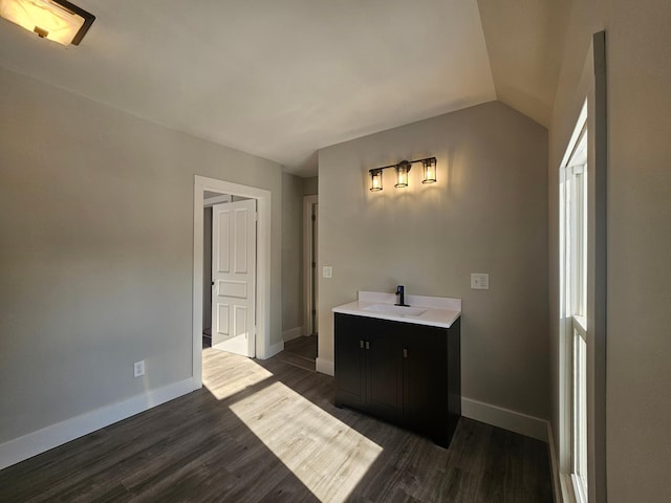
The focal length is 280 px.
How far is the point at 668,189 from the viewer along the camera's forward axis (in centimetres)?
39

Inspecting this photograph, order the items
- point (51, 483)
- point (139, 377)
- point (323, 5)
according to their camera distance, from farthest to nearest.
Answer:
1. point (139, 377)
2. point (51, 483)
3. point (323, 5)

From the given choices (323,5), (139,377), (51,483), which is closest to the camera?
(323,5)

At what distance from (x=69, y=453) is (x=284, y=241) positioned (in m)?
2.86

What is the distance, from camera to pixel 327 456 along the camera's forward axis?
1875 mm

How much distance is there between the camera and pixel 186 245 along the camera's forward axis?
2725 millimetres

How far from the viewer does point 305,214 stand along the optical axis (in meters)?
4.44

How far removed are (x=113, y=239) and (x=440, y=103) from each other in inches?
111

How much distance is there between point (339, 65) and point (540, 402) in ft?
8.96

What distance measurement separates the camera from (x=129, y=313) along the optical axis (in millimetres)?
2338

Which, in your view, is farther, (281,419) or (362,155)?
(362,155)

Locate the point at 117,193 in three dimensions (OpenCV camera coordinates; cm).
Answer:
(-175, -47, 226)

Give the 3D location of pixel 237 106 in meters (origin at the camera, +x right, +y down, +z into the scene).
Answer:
(-0.79, -1.17, 2.27)

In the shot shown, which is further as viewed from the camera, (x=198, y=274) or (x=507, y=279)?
(x=198, y=274)

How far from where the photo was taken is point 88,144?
6.93 ft

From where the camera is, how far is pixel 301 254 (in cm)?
443

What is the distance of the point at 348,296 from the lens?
2.98 meters

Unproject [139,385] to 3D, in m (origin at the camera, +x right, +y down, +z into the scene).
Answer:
(-1.67, 1.14, 2.41)

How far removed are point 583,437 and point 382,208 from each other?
206 centimetres

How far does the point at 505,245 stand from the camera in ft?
7.13

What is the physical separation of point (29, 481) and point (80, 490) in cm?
35

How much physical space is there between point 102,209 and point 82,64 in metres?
0.97

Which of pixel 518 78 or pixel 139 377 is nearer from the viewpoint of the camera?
pixel 518 78
